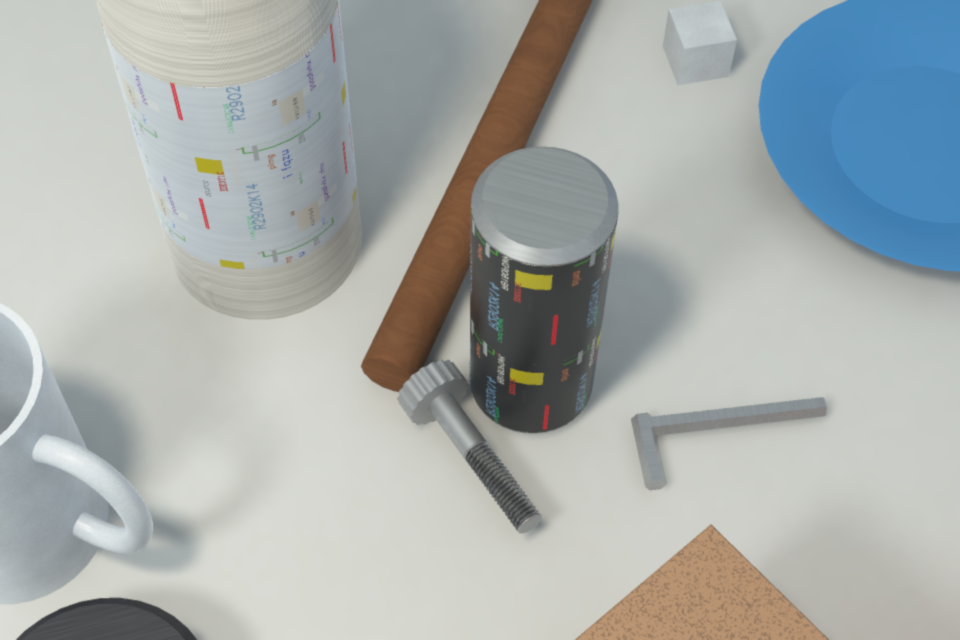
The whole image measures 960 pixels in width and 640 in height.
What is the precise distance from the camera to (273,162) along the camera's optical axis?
574 millimetres

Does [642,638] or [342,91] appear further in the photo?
[342,91]

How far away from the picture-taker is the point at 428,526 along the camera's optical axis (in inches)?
24.03

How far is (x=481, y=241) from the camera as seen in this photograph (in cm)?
53.3

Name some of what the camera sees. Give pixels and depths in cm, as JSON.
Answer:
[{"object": "mug", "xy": [44, 495], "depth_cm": 54.2}, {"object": "hex key", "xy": [709, 421], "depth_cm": 62.9}]

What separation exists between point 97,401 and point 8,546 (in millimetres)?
103

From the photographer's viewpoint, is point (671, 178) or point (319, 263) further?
point (671, 178)

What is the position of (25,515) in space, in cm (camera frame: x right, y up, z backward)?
(-16.5, -7.1, -54.0)

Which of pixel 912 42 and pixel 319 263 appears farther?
pixel 912 42

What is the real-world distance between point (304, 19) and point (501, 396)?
0.175 metres

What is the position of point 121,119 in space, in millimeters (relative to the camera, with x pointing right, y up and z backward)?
(-174, 97, -724)

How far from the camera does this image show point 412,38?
75.4 cm

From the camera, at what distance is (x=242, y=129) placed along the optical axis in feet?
1.815

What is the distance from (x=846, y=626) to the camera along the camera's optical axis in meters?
0.589

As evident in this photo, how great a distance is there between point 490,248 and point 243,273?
146mm

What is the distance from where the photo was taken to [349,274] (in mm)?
676

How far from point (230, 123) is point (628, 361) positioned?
0.209 meters

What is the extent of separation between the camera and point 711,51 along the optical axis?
0.722m
